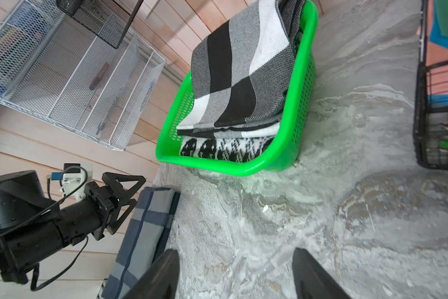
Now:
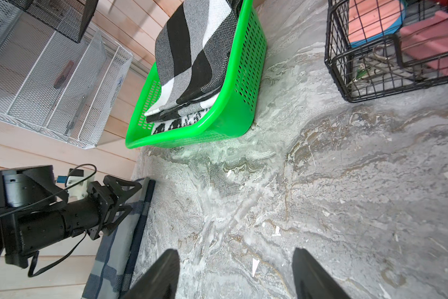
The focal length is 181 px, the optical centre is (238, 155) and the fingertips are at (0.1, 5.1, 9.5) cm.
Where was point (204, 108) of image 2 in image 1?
[245, 137]
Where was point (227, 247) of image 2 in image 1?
[261, 292]
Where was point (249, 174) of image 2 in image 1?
[290, 217]
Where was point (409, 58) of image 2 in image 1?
out of view
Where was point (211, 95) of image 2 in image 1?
[256, 128]
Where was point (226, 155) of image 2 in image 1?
[262, 187]
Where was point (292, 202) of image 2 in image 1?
[343, 265]
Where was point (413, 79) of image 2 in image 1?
out of view
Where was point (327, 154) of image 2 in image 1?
[390, 221]
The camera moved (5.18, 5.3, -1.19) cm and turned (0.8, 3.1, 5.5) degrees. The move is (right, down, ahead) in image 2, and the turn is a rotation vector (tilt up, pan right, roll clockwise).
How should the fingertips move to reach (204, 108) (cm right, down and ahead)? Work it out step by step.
Same point in image 1: (245, 137)
Lens distortion: small
Without the rotation = (245, 137) rotated by (-0.8, -3.1, -5.5) degrees = (234, 139)
Disparity in y = 139 − 108 = 31 px
Pixels from centre = 139 − 155 = -16 px
Depth = (focal length × move down − pixels from centre × move ahead) / disparity = (181 × 5.3 − (-16) × (-1.19)) / 31 = (959.3 − 19.04) / 31 = 940.26 / 31 = 30.3 cm
Right of the camera ≈ -5.7 cm
Down from the camera ≈ -7.4 cm
Offset = (right, down, depth) − fingertips = (-5.7, -7.4, 30.3) − (0.1, 5.1, 9.5) = (-5.8, -12.5, 20.8) cm
If I closed now, would that point be between the fingertips? no
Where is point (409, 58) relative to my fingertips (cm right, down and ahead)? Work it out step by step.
Same point in image 1: out of view, so can't triangulate
Depth by eye ≈ 15.7 cm
Right of the camera ≈ 14.8 cm
Down from the camera ≈ -7.8 cm
Offset = (right, down, depth) − fingertips = (14.8, -7.8, 15.7) − (0.1, 5.1, 9.5) = (14.7, -12.9, 6.2) cm
If I closed now, would that point be between the fingertips? no
